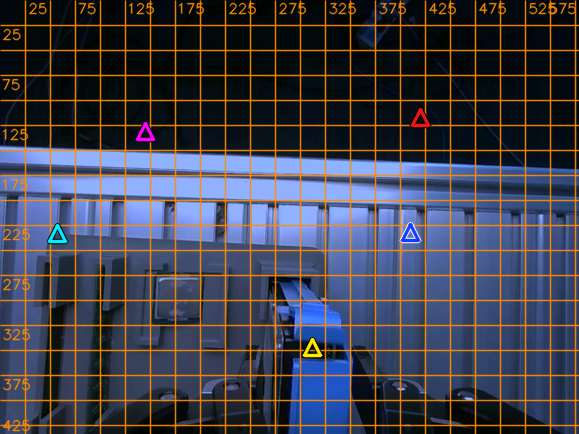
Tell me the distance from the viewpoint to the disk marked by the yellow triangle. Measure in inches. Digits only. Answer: 5.2
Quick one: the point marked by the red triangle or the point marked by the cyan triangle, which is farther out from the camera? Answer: point marked by the red triangle
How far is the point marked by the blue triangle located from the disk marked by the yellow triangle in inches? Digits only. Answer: 7.1
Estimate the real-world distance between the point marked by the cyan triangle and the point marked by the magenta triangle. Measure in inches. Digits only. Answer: 36.3
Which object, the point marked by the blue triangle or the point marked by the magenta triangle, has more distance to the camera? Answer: point marked by the magenta triangle
